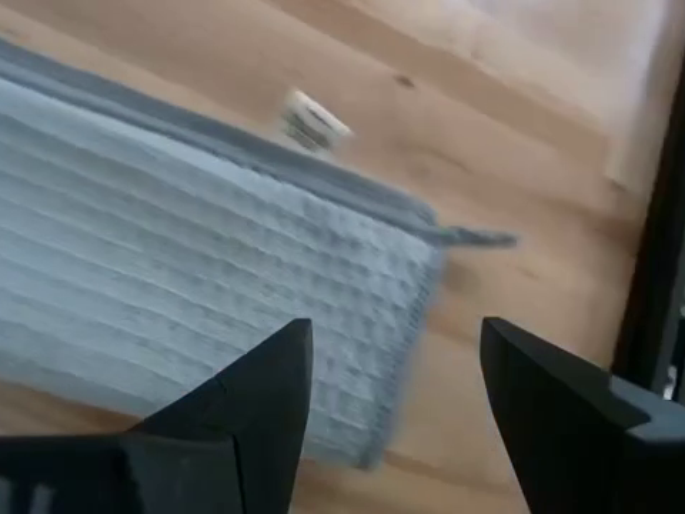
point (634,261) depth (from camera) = 19.5 cm.
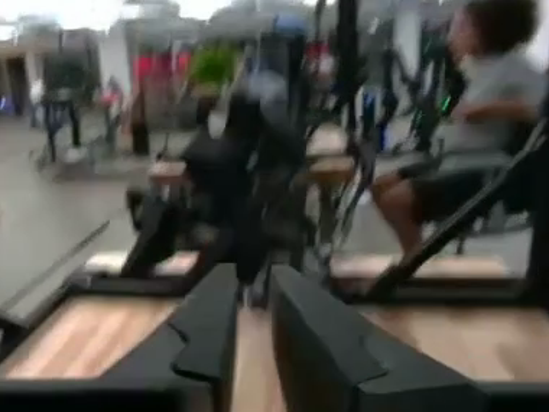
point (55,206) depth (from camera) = 435.8 cm.
